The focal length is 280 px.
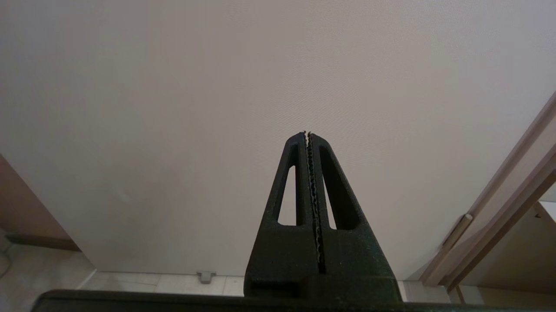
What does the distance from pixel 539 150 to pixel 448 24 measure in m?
0.208

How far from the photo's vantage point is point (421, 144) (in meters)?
0.385

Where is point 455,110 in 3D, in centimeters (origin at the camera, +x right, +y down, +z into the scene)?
(22.1, -5.9, 35.1)

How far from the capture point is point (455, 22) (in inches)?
12.31

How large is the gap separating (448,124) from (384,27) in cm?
15.1

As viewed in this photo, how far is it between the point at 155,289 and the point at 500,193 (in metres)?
0.847

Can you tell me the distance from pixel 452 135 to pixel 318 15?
23.4 cm

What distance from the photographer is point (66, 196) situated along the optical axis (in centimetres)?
59.3

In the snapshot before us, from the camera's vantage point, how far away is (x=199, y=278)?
0.806 metres

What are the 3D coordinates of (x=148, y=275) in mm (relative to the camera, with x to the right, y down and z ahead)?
(-385, 347, 819)

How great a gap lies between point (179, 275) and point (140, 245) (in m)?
0.163

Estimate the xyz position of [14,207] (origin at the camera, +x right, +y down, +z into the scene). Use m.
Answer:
(-0.739, 0.141, 0.778)

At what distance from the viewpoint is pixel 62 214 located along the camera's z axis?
650mm

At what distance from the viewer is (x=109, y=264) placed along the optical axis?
31.83 inches

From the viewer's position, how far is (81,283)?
0.802m

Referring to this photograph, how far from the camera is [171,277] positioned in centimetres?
81.5

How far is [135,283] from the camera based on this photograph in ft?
2.648
